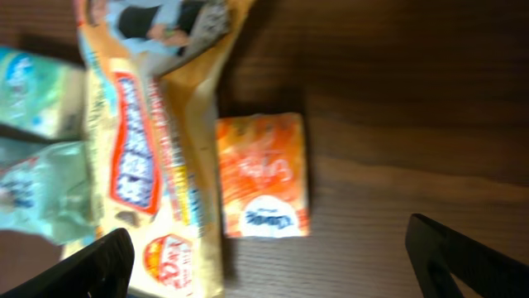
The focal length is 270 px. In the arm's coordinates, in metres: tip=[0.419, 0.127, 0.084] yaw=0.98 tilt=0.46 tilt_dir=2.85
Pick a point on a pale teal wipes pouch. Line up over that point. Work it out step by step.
Pale teal wipes pouch: pixel (45, 185)
Spot straight below the gripper: (278, 208)
Offset right in the image ≈ -0.145 m
Offset up in the image ≈ 0.011 m
Image right, in the arm's axes = (cos(yaw), sin(yaw)) = (cos(0.98), sin(0.98)) = (0.557, 0.830)
Image up, in the arm's axes = (-sin(yaw), cos(yaw)) = (-0.830, 0.557)
Move = offset right · image right + offset up · image up = -0.145 · (0.557, 0.830) + 0.011 · (-0.830, 0.557) = (-0.090, -0.114) m
Goal = tip + move = (0.419, 0.127) + (-0.090, -0.114) = (0.329, 0.013) m
Distance to move = √((-0.090)² + (-0.114)²) = 0.145 m
Lined up before moving (within 0.02 m)? 0.145 ≥ 0.02, so no
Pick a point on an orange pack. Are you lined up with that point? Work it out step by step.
Orange pack: pixel (259, 139)
Spot straight below the gripper: (278, 208)
Offset right in the image ≈ -0.010 m
Offset up in the image ≈ 0.040 m
Image right, in the arm's axes = (cos(yaw), sin(yaw)) = (cos(0.98), sin(0.98)) = (0.557, 0.830)
Image up, in the arm's axes = (-sin(yaw), cos(yaw)) = (-0.830, 0.557)
Move = offset right · image right + offset up · image up = -0.010 · (0.557, 0.830) + 0.040 · (-0.830, 0.557) = (-0.039, 0.014) m
Goal = tip + move = (0.419, 0.127) + (-0.039, 0.014) = (0.380, 0.141) m
Distance to move = √((-0.039)² + 0.014²) = 0.041 m
Lined up (within 0.02 m)? 0.041 ≥ 0.02, so no
